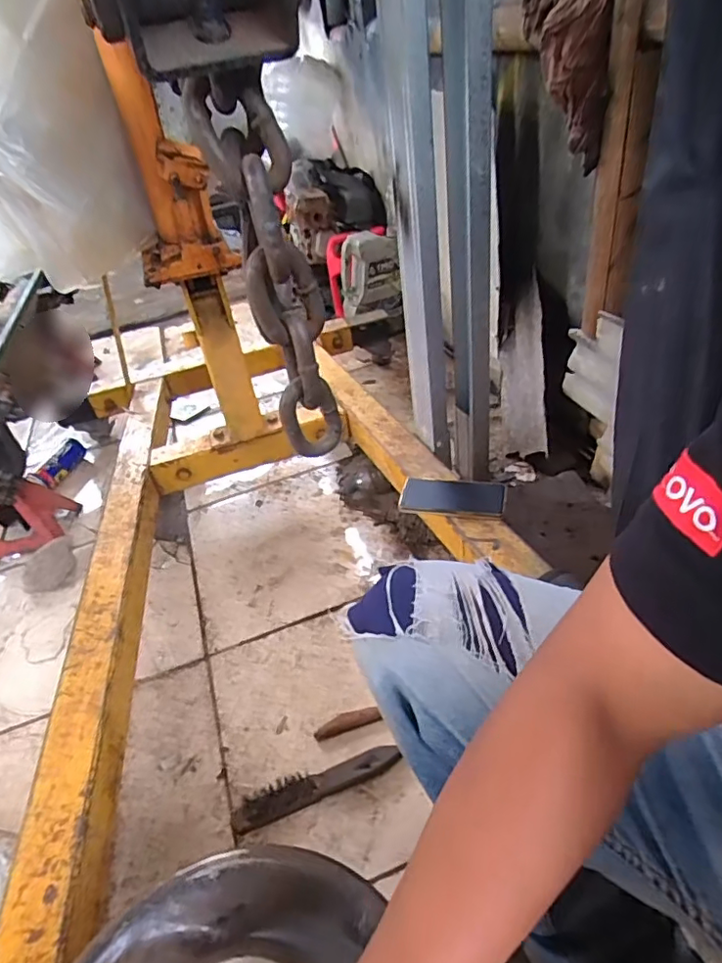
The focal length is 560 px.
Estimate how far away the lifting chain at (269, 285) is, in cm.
28.2
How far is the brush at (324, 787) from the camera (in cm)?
74.5
